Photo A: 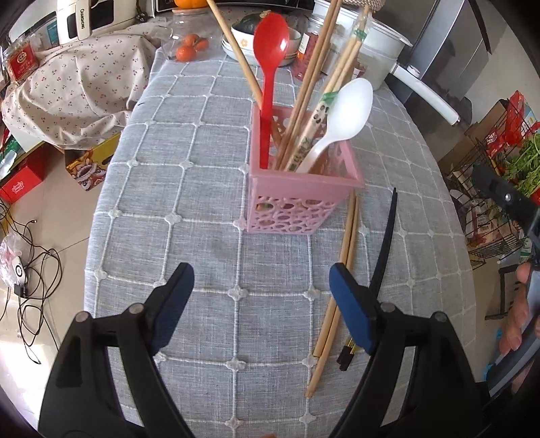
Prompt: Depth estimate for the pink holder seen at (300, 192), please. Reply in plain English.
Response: From the lens, the pink holder seen at (300, 192) is about 5.4 inches away.

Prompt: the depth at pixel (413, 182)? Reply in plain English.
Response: The depth of pixel (413, 182) is 11.1 inches.

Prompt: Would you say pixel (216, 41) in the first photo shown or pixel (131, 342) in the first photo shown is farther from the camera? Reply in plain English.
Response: Seen from the camera, of pixel (216, 41) in the first photo shown and pixel (131, 342) in the first photo shown the further one is pixel (216, 41) in the first photo shown.

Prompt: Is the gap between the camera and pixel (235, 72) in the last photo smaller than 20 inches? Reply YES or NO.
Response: YES

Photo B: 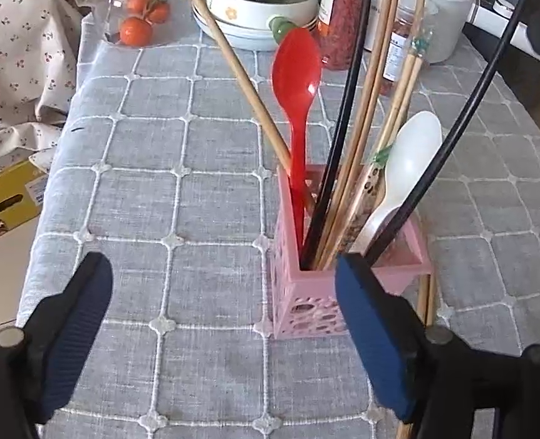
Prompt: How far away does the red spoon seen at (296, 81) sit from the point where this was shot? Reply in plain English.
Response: The camera sees the red spoon seen at (296, 81) at a depth of 7.4 inches.

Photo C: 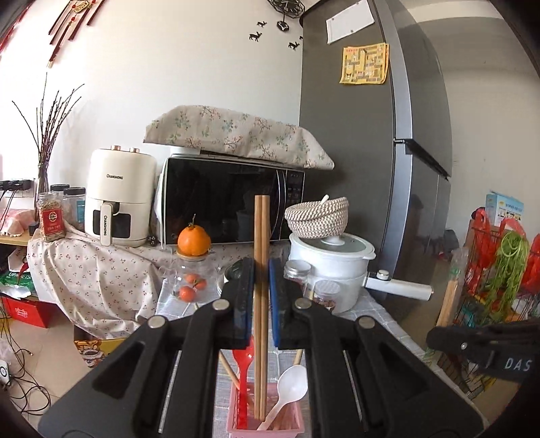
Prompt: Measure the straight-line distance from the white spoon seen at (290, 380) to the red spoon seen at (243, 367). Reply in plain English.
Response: The white spoon seen at (290, 380) and the red spoon seen at (243, 367) are 2.1 inches apart.

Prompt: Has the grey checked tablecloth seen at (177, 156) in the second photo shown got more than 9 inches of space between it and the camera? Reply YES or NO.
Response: YES

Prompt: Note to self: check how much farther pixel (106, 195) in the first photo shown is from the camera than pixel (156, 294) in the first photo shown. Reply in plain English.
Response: The camera's distance to pixel (106, 195) in the first photo shown is greater than its distance to pixel (156, 294) in the first photo shown by 4.6 inches.

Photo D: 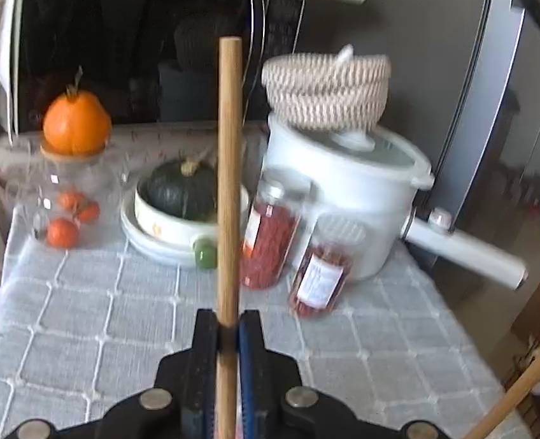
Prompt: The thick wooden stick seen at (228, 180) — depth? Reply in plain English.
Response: The thick wooden stick seen at (228, 180) lies at roughly 4.6 inches from the camera.

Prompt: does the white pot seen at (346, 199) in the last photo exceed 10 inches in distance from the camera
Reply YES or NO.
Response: YES

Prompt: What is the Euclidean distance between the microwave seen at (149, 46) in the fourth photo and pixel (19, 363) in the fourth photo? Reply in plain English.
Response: Taking depth into account, the microwave seen at (149, 46) in the fourth photo and pixel (19, 363) in the fourth photo are 16.9 inches apart.

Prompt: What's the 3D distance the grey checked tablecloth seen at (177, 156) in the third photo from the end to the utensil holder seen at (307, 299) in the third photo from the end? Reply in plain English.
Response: The estimated distance from the utensil holder seen at (307, 299) in the third photo from the end to the grey checked tablecloth seen at (177, 156) in the third photo from the end is 7.7 inches.

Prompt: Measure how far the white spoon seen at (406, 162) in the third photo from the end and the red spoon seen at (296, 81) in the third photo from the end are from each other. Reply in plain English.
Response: The segment joining the white spoon seen at (406, 162) in the third photo from the end and the red spoon seen at (296, 81) in the third photo from the end has a length of 2.9 inches.

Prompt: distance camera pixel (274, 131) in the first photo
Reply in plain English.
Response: Pixel (274, 131) in the first photo has a depth from the camera of 6.2 inches.

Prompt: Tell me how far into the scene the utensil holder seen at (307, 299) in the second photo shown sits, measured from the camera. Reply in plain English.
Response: The utensil holder seen at (307, 299) in the second photo shown is at a depth of 8.1 inches.

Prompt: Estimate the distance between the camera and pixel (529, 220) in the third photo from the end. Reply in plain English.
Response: In camera coordinates, pixel (529, 220) in the third photo from the end has a depth of 13.5 inches.

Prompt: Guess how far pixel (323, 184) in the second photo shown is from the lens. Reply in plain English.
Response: The depth at pixel (323, 184) in the second photo shown is 8.5 inches.

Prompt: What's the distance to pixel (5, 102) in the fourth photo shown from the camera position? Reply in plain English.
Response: The depth at pixel (5, 102) in the fourth photo shown is 17.3 inches.

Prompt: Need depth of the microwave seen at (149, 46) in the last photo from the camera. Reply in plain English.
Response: In camera coordinates, the microwave seen at (149, 46) in the last photo has a depth of 19.3 inches.

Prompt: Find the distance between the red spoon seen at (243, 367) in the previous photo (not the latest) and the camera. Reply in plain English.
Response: Seen from the camera, the red spoon seen at (243, 367) in the previous photo (not the latest) lies at a depth of 7.0 inches.

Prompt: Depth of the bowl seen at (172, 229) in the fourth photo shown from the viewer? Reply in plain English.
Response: Relative to the camera, the bowl seen at (172, 229) in the fourth photo shown sits at a depth of 17.3 inches.

